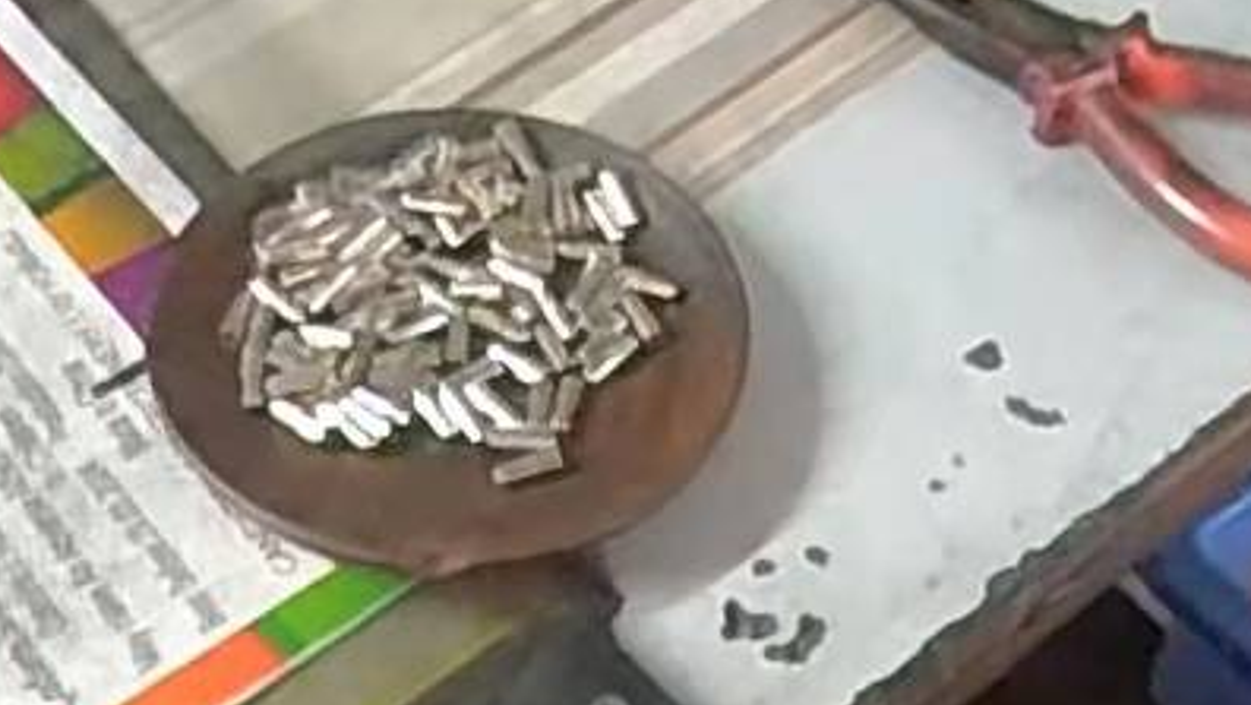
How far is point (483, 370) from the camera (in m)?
0.349
